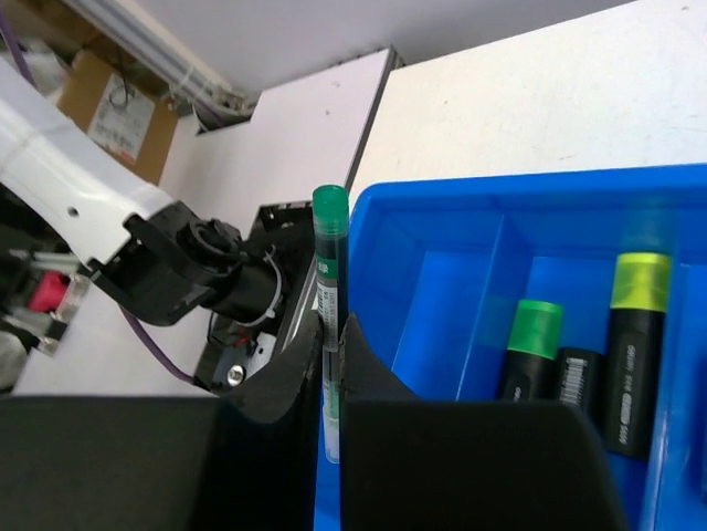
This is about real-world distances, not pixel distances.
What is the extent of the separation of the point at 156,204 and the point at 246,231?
19.1 cm

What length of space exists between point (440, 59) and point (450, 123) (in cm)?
9.0

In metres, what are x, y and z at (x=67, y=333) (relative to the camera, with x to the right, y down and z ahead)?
(-0.470, 0.101, 0.704)

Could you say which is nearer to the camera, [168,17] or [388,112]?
[388,112]

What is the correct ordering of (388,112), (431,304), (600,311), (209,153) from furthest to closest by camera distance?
(209,153), (388,112), (431,304), (600,311)

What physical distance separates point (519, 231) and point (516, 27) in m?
0.27

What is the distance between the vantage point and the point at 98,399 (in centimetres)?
3.5

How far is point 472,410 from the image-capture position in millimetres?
34

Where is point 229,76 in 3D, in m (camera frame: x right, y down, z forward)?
(-0.178, -0.279, 0.615)

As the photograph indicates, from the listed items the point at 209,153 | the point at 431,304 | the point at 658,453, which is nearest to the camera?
the point at 658,453

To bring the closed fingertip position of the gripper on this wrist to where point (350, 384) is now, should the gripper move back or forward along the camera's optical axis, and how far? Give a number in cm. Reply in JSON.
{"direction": "back", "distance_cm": 6.3}

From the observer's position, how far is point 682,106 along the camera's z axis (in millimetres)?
270

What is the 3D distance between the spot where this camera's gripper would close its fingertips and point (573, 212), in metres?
0.15

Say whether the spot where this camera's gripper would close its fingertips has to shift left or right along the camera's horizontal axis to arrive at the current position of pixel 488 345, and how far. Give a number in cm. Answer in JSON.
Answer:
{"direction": "right", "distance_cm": 8.1}

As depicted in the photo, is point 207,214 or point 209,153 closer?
point 207,214

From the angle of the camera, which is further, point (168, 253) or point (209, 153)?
point (209, 153)

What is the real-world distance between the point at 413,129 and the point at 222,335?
0.27 meters

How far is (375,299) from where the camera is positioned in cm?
29.3

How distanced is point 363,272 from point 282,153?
0.30 m

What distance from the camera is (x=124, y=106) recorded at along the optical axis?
0.68 meters

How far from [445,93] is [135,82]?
55.3 centimetres

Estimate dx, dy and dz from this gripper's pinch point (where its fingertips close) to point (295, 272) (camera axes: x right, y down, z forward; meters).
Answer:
(-0.049, -0.016, 0.258)

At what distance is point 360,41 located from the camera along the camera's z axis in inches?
19.24

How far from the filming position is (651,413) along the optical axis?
20.5 cm

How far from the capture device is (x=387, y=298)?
303 millimetres

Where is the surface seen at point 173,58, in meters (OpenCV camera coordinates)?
(-0.238, -0.282, 0.566)

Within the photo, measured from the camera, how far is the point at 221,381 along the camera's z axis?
16.36 inches
